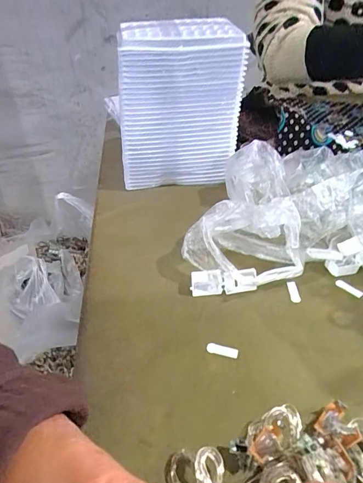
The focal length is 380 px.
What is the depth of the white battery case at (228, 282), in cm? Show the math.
Edge pixels: (191, 284), (257, 279)
Physical size ≈ 5.5 cm
Apparent size = sqrt((257 - 191)^2 + (284 - 279)^2) = 66 px
Distance = focal length * physical size / apparent size = 380 * 5.5 / 66 = 31.7 cm
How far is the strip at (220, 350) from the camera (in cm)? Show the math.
Edge pixels: (206, 346), (238, 354)
Physical size ≈ 2.4 cm
Apparent size = sqrt((238 - 206)^2 + (354 - 346)^2) = 33 px
Distance = focal length * physical size / apparent size = 380 * 2.4 / 33 = 27.6 cm
